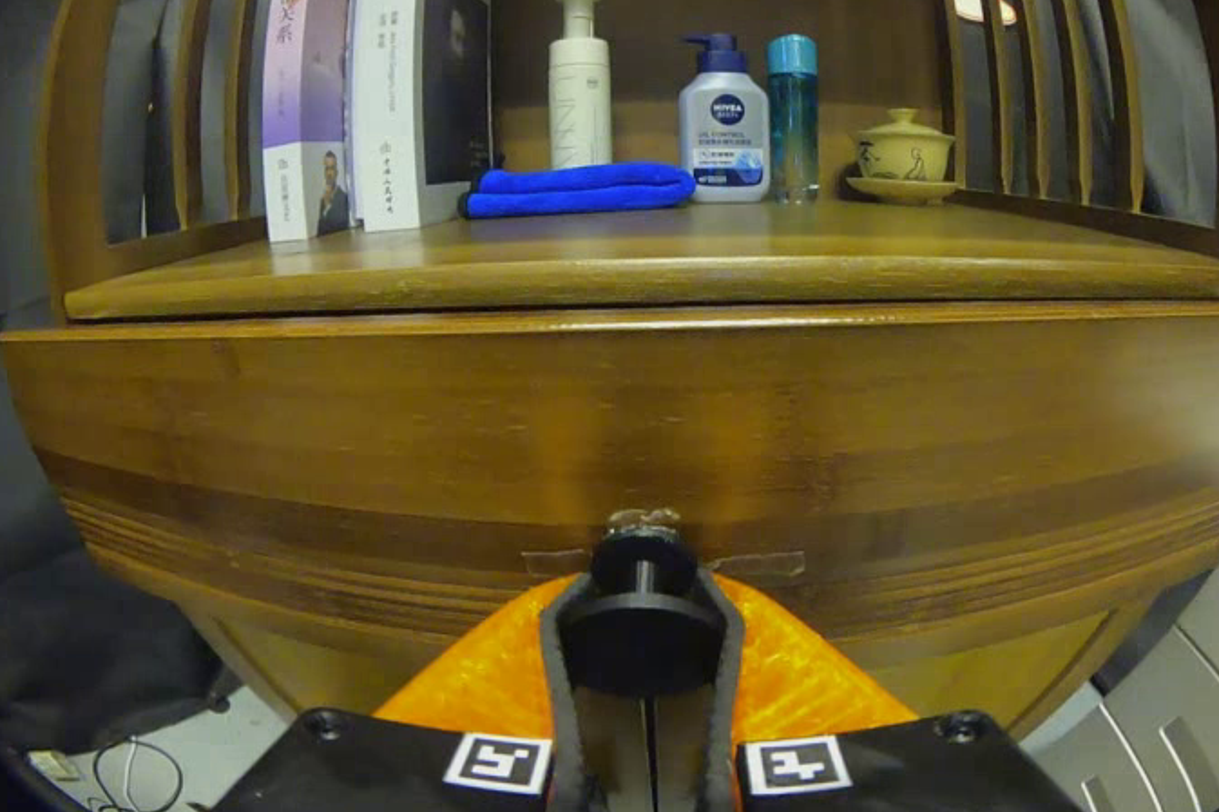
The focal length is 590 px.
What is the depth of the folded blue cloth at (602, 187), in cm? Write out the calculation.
Real size ≈ 13.3 cm
Edges: (470, 195), (695, 183)
Size in pixels = √((695 - 470)² + (195 - 183)²) = 225 px
Distance from the camera = focal length × real size / size in pixels = 590 × 13.3 / 225 = 34.9 cm
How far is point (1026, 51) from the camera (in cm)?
30.5
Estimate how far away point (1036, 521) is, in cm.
16.5
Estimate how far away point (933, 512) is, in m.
0.161
